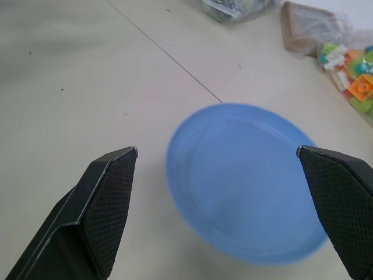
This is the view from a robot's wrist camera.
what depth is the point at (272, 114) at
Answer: Approx. 31.1 cm
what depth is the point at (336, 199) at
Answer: Approx. 7.7 cm
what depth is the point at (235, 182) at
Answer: Approx. 26.7 cm
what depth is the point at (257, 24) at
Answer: Approx. 51.7 cm
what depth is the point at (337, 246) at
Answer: Approx. 7.7 cm
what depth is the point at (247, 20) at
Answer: Approx. 51.8 cm
